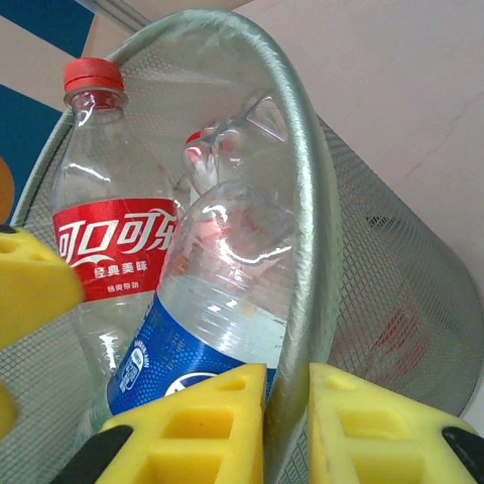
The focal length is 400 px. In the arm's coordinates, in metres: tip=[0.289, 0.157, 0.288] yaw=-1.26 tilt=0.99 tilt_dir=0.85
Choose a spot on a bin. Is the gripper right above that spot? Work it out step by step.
Bin: at (415, 338)
Going straight down, the gripper lands at: (288, 383)
Gap right in the picture ≈ -0.017 m (as if seen from straight overhead; perspective puts the point's pixel right of the landing spot)
Gap up in the picture ≈ 0.021 m
Picture right, in the arm's axes = (cos(yaw), sin(yaw)) = (cos(-1.26), sin(-1.26)) = (0.306, -0.952)
Picture up, in the arm's axes = (-sin(yaw), cos(yaw)) = (0.952, 0.306)
Move = gap right × picture right + gap up × picture up = -0.017 × (0.306, -0.952) + 0.021 × (0.952, 0.306) = (0.015, 0.023) m
Goal = tip + move = (0.289, 0.157) + (0.015, 0.023) = (0.304, 0.180) m
Distance to move = √(0.015² + 0.023²) = 0.027 m
Lined up (within 0.02 m)? 0.027 ≥ 0.02, so no
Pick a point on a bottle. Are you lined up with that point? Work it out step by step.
Bottle: at (113, 197)
Going straight down, the gripper lands at: (288, 383)
Gap right in the picture ≈ -0.107 m
Gap up in the picture ≈ 0.081 m
Picture right, in the arm's axes = (cos(yaw), sin(yaw)) = (cos(-1.26), sin(-1.26)) = (0.306, -0.952)
Picture up, in the arm's axes = (-sin(yaw), cos(yaw)) = (0.952, 0.306)
Move = gap right × picture right + gap up × picture up = -0.107 × (0.306, -0.952) + 0.081 × (0.952, 0.306) = (0.044, 0.127) m
Goal = tip + move = (0.289, 0.157) + (0.044, 0.127) = (0.333, 0.284) m
Distance to move = √(0.044² + 0.127²) = 0.134 m
Lined up (within 0.02 m)? 0.134 ≥ 0.02, so no
